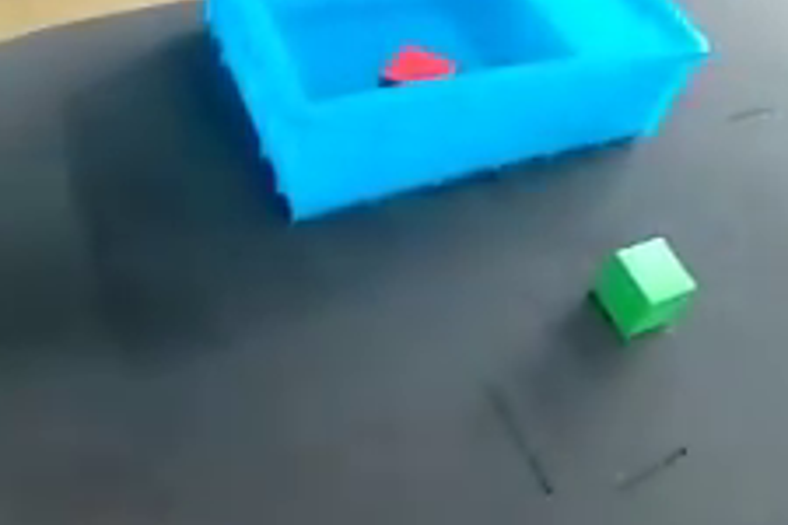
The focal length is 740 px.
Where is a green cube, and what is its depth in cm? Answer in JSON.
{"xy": [646, 285], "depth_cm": 31.5}
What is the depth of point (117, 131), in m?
0.32
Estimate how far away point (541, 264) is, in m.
0.34
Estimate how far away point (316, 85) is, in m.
0.36
